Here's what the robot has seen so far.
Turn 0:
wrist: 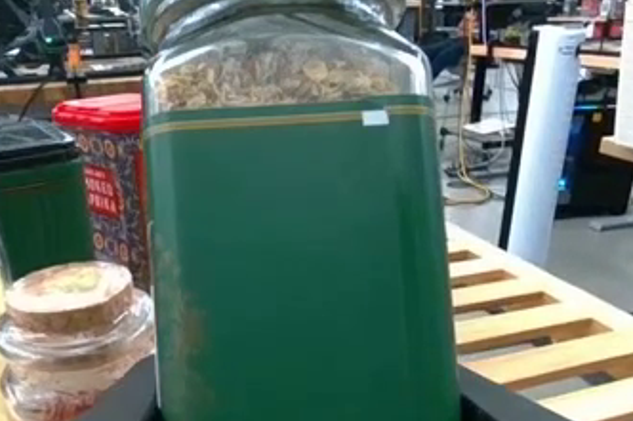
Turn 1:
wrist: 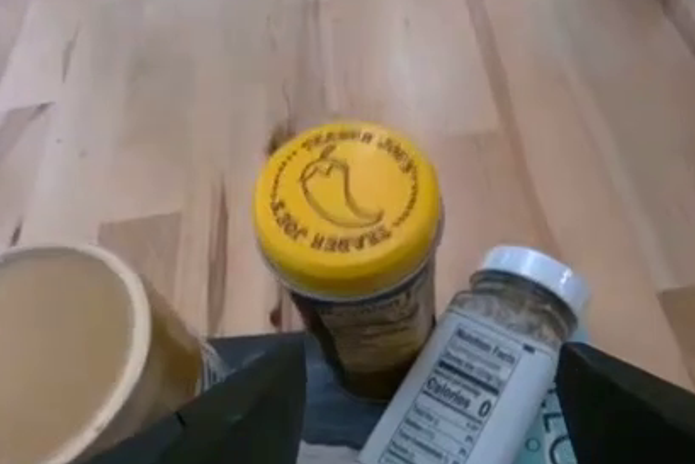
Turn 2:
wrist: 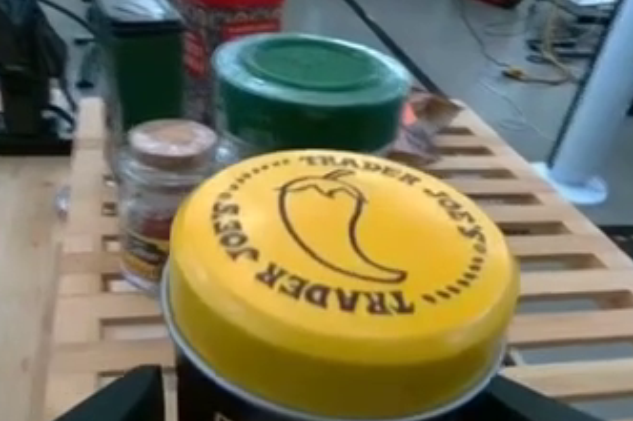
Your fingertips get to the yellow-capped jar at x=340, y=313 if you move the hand 0.001 meters right, 0.028 meters up and 0.028 meters back.
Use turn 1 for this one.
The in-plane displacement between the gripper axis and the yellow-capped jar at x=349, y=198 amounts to 0.019 meters left and 0.026 meters up.
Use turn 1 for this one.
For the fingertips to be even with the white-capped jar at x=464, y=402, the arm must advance 0.054 meters.
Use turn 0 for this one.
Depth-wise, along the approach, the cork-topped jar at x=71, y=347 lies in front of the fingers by 0.032 meters.
